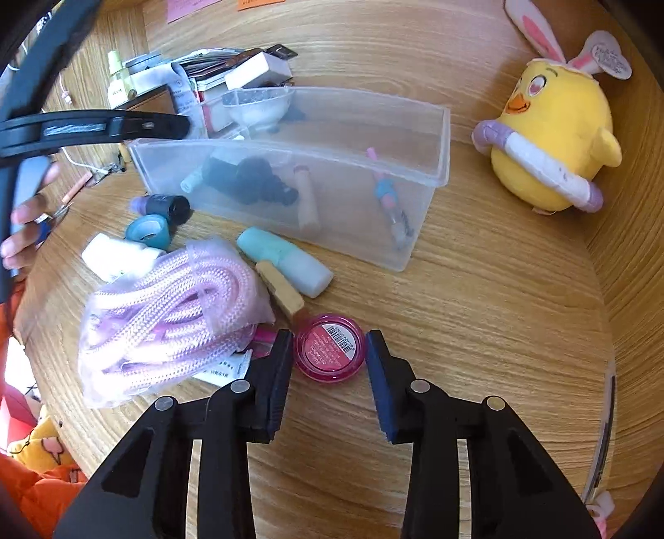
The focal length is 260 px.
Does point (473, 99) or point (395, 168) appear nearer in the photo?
point (395, 168)

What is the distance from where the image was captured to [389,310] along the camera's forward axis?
0.471 feet

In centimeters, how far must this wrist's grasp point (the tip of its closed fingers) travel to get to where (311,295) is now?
3.1

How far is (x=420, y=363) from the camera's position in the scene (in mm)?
123

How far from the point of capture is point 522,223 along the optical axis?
0.632ft

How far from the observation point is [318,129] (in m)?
0.254

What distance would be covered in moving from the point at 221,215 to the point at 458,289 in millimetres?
187

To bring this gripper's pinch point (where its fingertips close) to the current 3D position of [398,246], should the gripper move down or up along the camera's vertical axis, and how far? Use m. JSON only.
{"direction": "up", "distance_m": 0.053}

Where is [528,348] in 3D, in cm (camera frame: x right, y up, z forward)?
(12.7, -4.6, 12.1)

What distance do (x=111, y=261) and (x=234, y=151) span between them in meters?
0.110

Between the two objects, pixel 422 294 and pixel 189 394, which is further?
pixel 422 294

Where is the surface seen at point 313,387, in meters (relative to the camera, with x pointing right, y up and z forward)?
(-0.007, -0.055, 0.118)

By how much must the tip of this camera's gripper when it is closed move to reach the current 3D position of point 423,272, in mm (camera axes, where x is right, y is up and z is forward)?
(62, 39, 31)

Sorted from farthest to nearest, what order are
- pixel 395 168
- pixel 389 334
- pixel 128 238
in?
pixel 128 238
pixel 389 334
pixel 395 168

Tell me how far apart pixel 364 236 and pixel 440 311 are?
0.210ft

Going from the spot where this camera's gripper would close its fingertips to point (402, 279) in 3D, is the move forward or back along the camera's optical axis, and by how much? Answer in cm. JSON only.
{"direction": "forward", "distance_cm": 2.8}

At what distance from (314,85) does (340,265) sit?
0.315 metres

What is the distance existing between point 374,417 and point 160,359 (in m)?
0.105

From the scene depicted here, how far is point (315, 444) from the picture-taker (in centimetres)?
10.1

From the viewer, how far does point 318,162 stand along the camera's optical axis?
11.8 centimetres

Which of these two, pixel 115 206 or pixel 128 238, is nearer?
pixel 128 238

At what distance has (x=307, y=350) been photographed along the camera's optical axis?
117 mm

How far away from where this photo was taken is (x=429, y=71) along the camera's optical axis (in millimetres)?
237

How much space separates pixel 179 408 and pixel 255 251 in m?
0.112

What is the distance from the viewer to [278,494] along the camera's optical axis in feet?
0.276

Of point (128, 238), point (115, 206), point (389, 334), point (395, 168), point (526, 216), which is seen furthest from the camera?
point (115, 206)

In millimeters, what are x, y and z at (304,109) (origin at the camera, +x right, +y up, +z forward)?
(-25, 183, 239)
